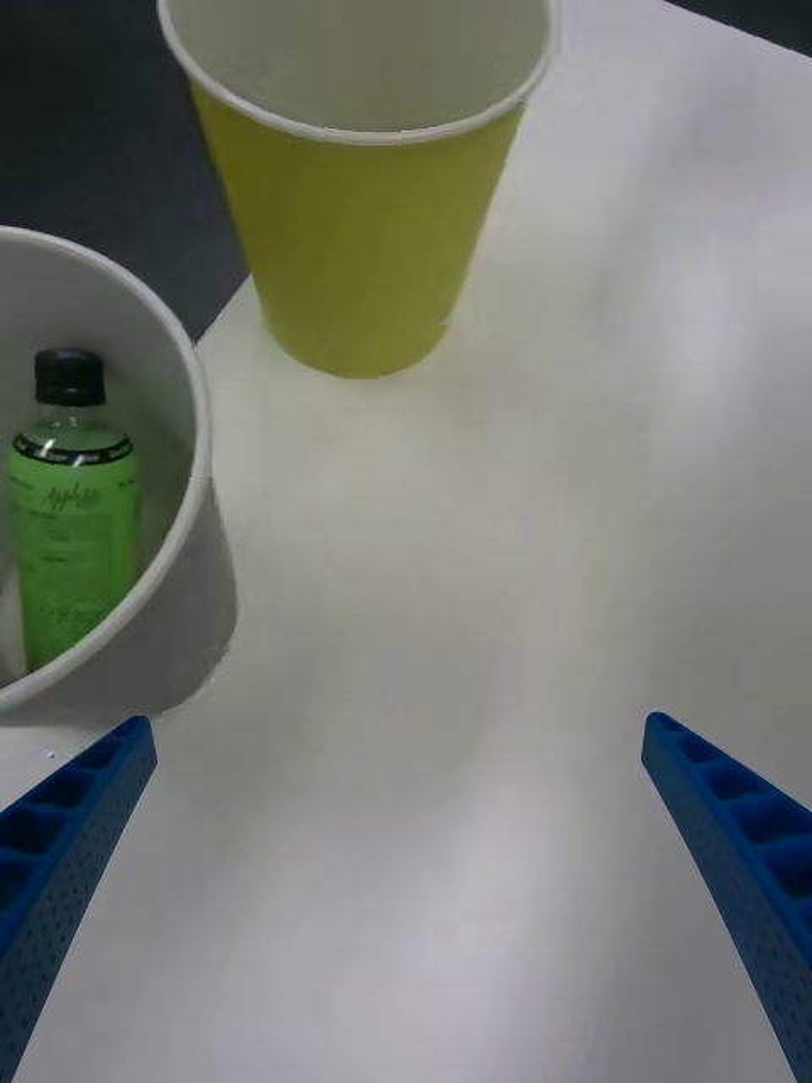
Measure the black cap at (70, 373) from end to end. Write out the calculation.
True span ≈ 2.7 cm
Endpoints: (70, 349), (70, 405)
Apparent span = 405 − 349 = 56 px
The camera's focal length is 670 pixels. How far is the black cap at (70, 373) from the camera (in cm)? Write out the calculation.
Distance from the camera = focal length × true span ÷ apparent span = 670 × 2.7 ÷ 56 = 32.3 cm
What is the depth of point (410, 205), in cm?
36.2
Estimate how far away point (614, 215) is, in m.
0.625
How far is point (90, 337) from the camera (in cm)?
31.7
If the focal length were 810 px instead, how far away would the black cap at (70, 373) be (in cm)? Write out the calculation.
Distance from the camera = focal length × true span ÷ apparent span = 810 × 2.7 ÷ 56 = 39.1 cm
